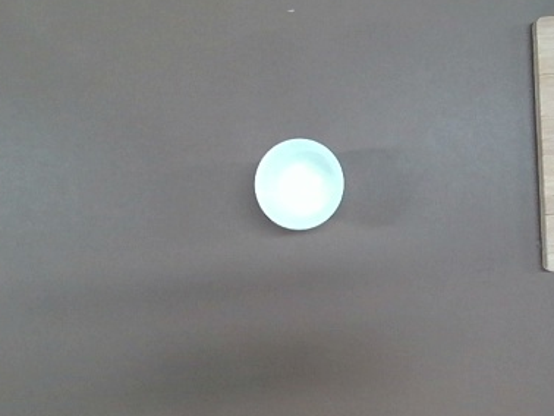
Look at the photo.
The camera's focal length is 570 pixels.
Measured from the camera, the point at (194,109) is 59 cm away.
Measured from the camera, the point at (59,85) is 61 cm away.
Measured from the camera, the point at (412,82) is 55 cm away.
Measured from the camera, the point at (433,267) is 55 cm away.
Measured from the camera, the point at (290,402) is 58 cm away.
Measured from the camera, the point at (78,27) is 61 cm away.
